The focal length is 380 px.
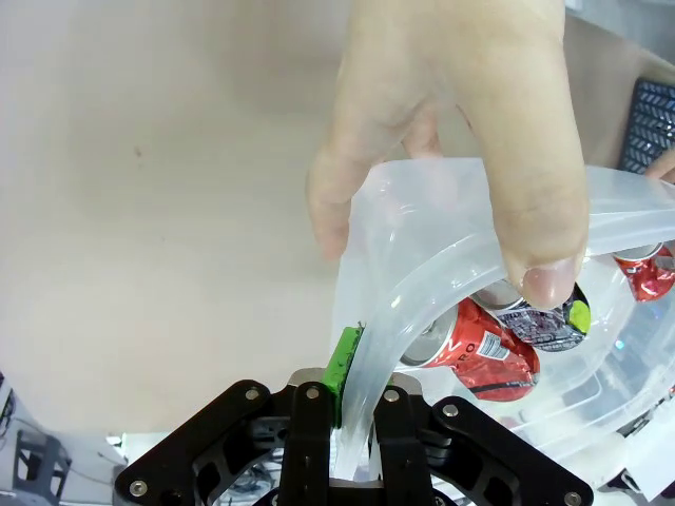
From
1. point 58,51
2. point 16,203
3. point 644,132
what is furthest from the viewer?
point 644,132

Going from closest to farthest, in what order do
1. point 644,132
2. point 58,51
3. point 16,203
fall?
1. point 58,51
2. point 16,203
3. point 644,132

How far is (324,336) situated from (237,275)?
14.2 centimetres

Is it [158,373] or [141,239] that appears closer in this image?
[141,239]

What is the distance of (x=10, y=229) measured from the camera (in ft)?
0.99

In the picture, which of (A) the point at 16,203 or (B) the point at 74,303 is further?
(B) the point at 74,303

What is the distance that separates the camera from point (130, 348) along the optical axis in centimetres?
41.9

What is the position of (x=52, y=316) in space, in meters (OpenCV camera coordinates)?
(-0.347, 0.071, 0.371)

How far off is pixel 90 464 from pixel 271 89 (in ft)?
8.82

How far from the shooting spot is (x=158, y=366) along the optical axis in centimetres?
44.3

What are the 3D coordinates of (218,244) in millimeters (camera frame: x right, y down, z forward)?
(-121, -15, 376)

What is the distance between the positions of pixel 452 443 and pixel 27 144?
40.6cm

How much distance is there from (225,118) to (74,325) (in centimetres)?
30.9

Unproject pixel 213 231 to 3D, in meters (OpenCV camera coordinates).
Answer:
(-0.124, -0.027, 0.367)

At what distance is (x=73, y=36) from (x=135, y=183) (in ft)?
0.51

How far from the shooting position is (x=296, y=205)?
373mm

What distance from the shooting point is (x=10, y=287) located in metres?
0.34

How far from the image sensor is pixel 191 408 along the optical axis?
0.50 meters

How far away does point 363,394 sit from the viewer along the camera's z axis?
113mm

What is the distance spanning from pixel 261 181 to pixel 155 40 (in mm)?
165

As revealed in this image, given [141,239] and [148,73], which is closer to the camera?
[148,73]

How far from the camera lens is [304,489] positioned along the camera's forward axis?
0.07m

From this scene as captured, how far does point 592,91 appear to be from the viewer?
368mm
